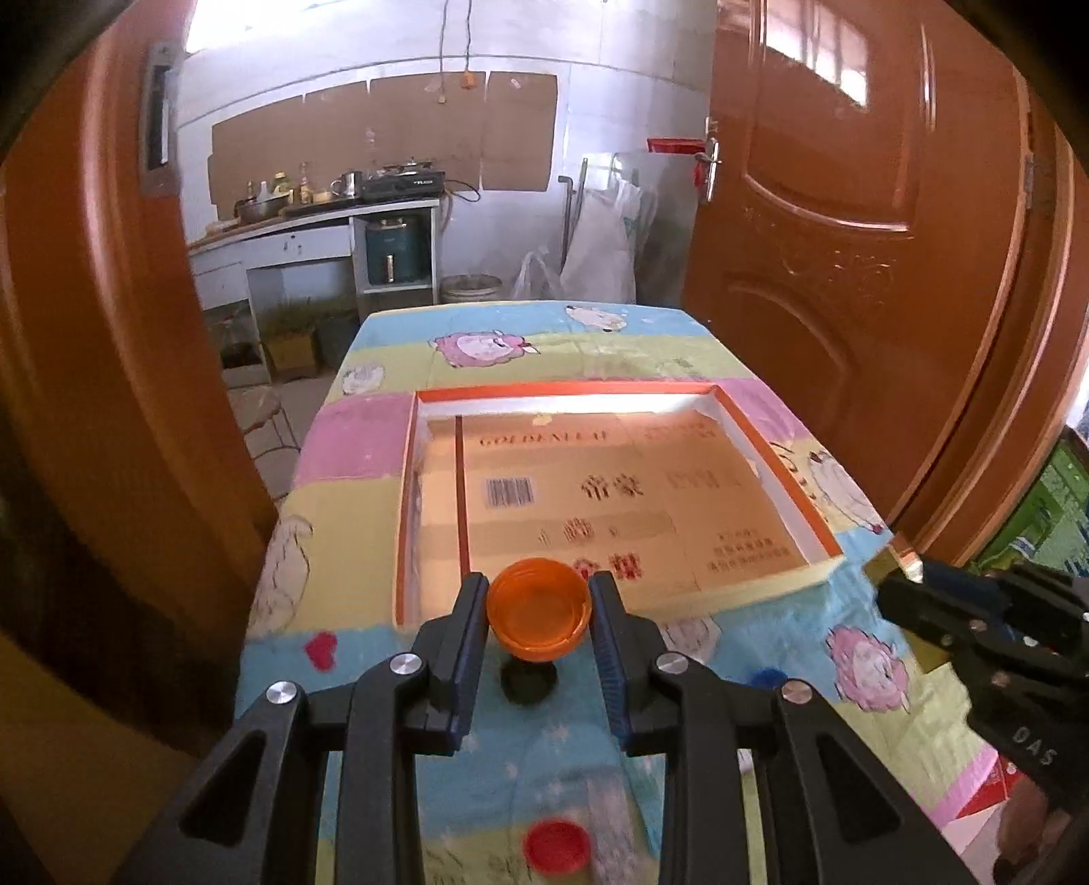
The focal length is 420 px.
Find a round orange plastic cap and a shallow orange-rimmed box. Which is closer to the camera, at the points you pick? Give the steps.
Round orange plastic cap: pixel (538, 600), depth ≈ 11.9 cm
Shallow orange-rimmed box: pixel (463, 521), depth ≈ 28.4 cm
Comparison: 11.9 < 28.4
Closer to the camera: round orange plastic cap
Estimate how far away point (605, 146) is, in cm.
159.9
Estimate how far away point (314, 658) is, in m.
0.200
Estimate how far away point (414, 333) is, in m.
0.532
